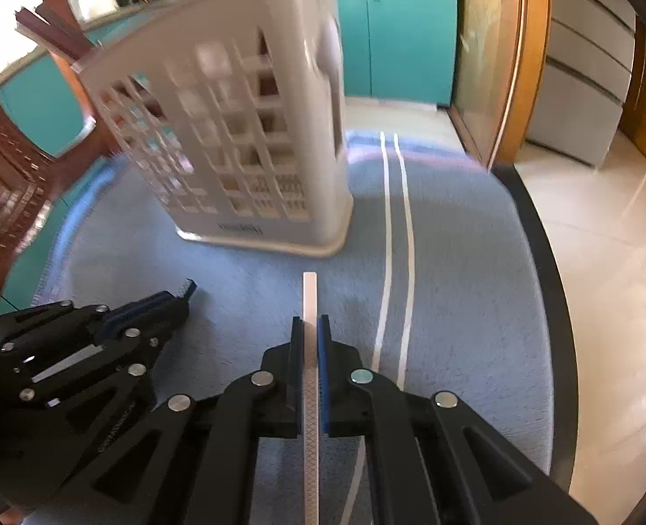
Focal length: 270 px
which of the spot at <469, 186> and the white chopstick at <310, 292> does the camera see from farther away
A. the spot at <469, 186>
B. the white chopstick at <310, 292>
A. the spot at <469, 186>
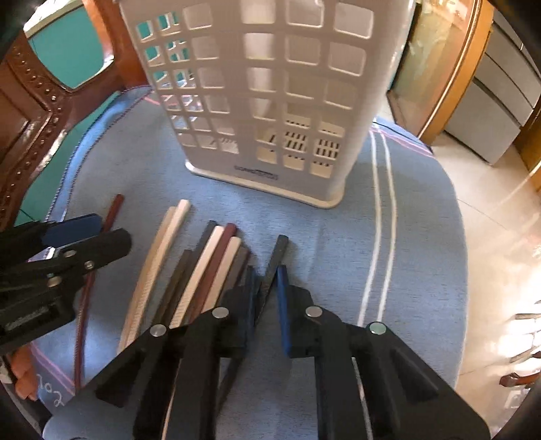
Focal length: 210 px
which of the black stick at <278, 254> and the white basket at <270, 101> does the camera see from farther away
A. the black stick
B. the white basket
A. the black stick
